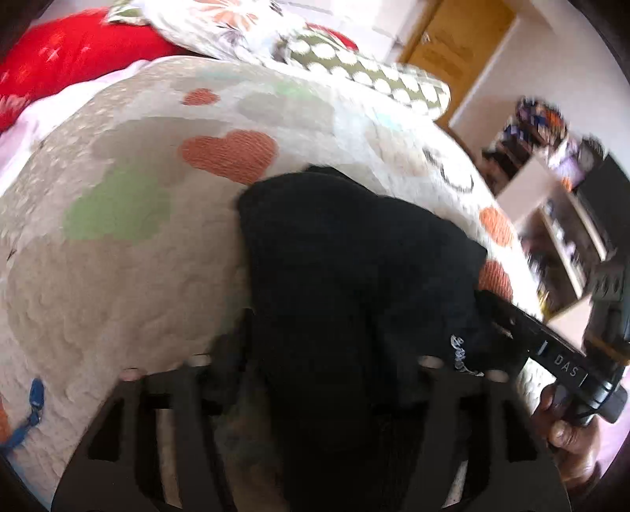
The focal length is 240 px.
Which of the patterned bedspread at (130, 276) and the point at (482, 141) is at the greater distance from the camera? the point at (482, 141)
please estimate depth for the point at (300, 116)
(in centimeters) 26.5 cm
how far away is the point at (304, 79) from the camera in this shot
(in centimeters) 36.4 cm
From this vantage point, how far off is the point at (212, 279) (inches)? 5.2 in
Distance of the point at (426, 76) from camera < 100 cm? yes
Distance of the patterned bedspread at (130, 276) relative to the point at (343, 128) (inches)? 11.2 in
